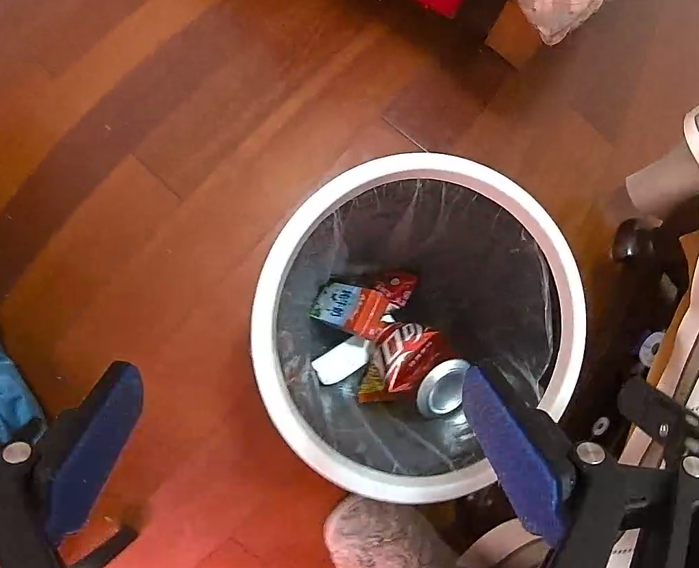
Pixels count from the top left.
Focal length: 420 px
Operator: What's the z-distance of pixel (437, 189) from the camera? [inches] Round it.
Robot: 12
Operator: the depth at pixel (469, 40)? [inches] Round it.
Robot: 25
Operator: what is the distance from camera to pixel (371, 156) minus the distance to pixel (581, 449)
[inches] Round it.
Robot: 19
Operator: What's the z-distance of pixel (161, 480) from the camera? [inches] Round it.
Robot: 19
